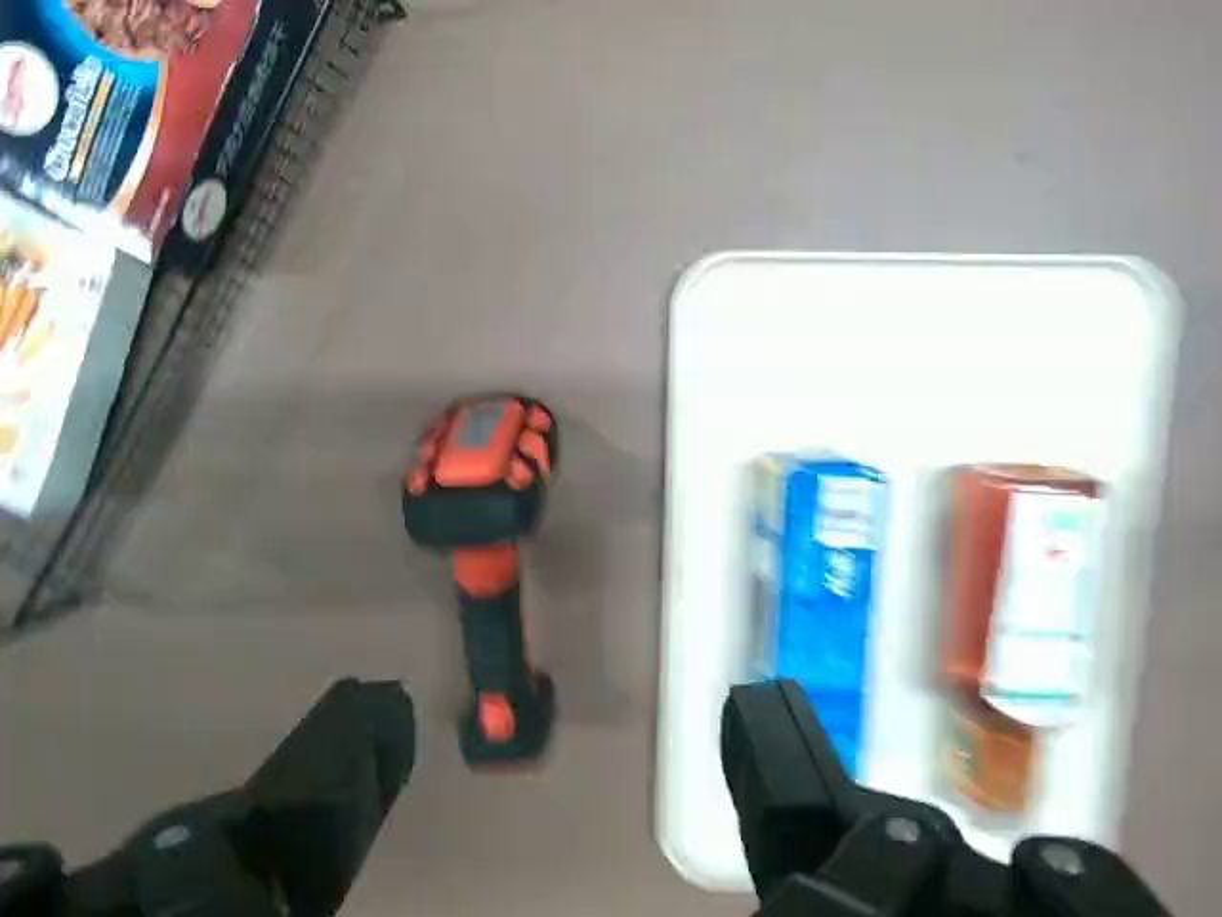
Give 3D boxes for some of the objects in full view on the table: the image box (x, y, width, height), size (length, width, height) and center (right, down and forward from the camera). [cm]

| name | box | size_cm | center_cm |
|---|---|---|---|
| red black cordless drill | [403, 395, 156, 371] | [18.6, 6.8, 9.7] | [-5.9, 6.3, 39.2] |

